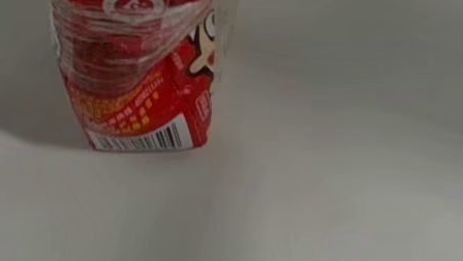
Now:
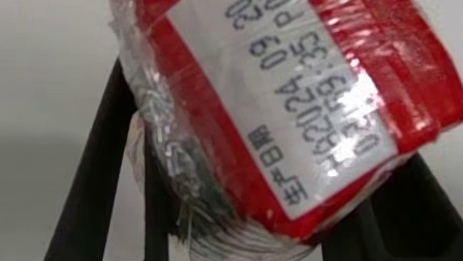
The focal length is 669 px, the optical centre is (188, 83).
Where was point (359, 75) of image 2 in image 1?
moved
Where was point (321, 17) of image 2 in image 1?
moved
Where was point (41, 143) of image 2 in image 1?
out of view
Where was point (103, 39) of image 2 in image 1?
out of view
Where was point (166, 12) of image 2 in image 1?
moved
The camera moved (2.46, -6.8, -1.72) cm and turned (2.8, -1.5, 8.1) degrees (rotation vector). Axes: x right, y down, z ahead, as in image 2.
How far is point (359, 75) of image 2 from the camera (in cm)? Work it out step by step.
In image 1: it moved, so can't triangulate
Depth ~ 7.3 cm
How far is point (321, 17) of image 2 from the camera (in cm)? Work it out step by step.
In image 1: it moved, so can't triangulate
Depth ~ 7.5 cm
